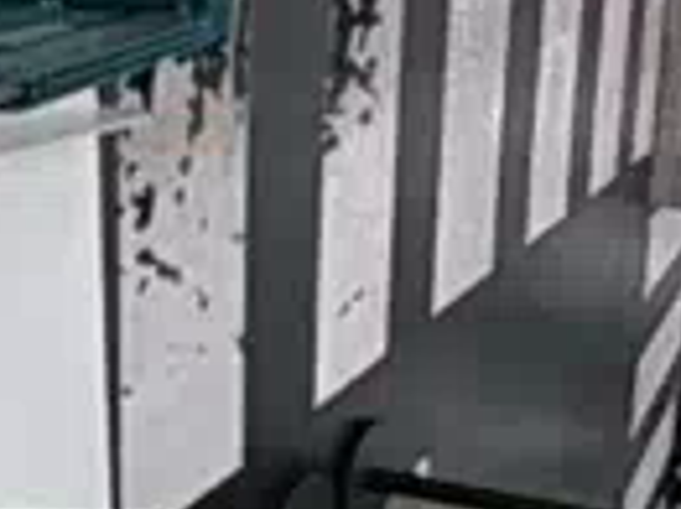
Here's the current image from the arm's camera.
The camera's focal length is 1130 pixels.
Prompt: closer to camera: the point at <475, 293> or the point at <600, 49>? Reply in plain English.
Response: Comparing the point at <475, 293> and the point at <600, 49>, the smaller distance from the camera belongs to the point at <475, 293>.

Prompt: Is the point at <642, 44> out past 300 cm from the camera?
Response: yes

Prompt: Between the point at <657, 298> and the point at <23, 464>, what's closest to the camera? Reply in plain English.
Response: Of the point at <657, 298> and the point at <23, 464>, the one in front from the camera's view is the point at <23, 464>.

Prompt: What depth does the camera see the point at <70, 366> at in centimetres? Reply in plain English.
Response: From the lens, the point at <70, 366> is about 70 cm away.

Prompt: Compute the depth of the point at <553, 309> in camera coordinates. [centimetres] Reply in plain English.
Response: Along the camera's viewing axis, the point at <553, 309> is 478 cm out.

